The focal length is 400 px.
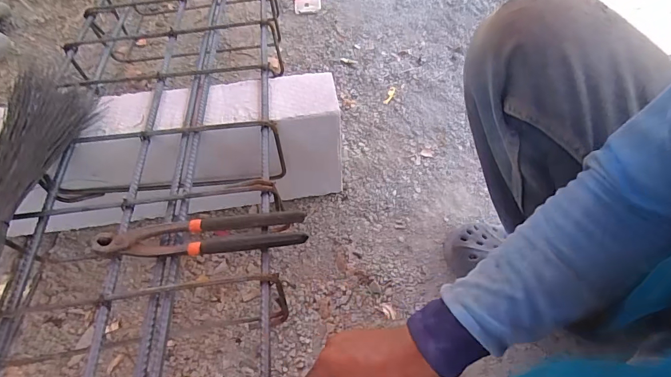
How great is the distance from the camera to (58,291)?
2.086 ft

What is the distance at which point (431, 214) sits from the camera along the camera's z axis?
0.692 metres

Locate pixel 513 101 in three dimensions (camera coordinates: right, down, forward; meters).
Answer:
(0.154, -0.075, 0.340)

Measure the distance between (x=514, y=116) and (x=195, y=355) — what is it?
51.8 cm

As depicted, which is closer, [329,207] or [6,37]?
[329,207]

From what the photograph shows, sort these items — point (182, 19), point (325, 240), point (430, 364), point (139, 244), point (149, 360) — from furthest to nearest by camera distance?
point (182, 19), point (325, 240), point (139, 244), point (149, 360), point (430, 364)

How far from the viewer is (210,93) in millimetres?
611

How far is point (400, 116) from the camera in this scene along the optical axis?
33.01 inches

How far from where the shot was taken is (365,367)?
0.312 metres

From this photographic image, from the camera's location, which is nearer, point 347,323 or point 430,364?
point 430,364

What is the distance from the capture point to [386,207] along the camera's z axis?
703mm

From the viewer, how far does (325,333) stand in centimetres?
57.8

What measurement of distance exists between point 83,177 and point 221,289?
0.889 ft

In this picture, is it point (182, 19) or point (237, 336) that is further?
point (182, 19)

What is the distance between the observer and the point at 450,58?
0.958m

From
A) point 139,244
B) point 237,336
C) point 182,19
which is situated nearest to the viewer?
point 139,244

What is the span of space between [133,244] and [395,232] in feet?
1.325

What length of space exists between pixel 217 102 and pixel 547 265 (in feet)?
1.605

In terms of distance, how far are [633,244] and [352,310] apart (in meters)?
0.397

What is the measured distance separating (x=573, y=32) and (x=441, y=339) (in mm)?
268

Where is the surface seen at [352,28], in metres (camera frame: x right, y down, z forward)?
(0.046, -0.419, 1.042)

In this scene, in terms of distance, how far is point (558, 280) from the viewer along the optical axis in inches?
11.48

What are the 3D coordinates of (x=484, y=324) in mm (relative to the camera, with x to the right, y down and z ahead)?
(115, 105, 301)
